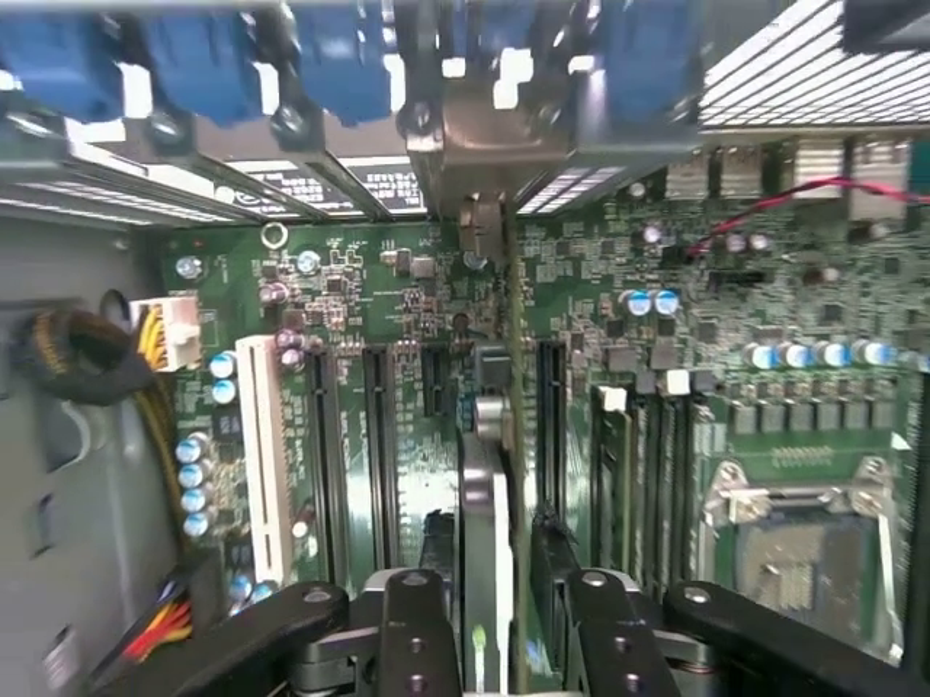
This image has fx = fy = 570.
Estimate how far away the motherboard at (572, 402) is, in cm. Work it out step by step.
Actual span ≈ 27.1 cm
Edges: (179, 372), (912, 429)
Span in the image = √((912 − 179)² + (429 − 372)²) = 735 px
Distance = focal length × actual span / span in the image = 570 × 27.1 / 735 = 21.0 cm
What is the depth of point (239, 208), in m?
0.162
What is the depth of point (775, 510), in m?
0.214
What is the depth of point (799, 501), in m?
0.213
